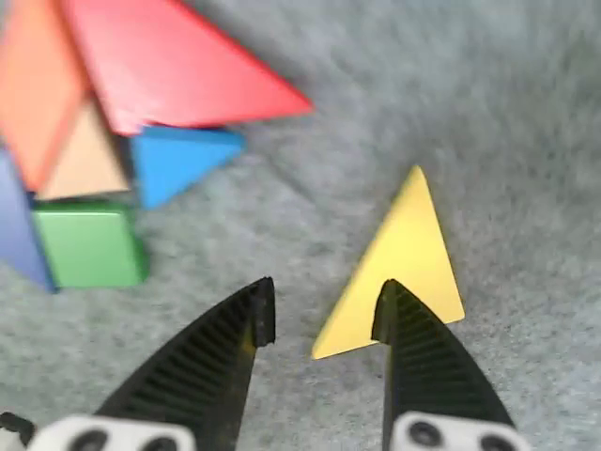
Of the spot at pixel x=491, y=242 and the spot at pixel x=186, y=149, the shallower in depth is the spot at pixel x=186, y=149.
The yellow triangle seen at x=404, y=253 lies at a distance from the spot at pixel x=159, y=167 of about 0.099 m.
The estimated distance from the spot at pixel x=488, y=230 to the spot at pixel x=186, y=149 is 0.120 m.
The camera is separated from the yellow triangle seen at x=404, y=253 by 0.172 m.
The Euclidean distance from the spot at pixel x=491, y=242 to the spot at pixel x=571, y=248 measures 0.033 m.
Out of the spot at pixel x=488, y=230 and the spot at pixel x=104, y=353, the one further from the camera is the spot at pixel x=104, y=353.
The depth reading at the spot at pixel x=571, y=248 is 0.173 m.
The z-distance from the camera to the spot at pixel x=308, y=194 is 0.164 m.
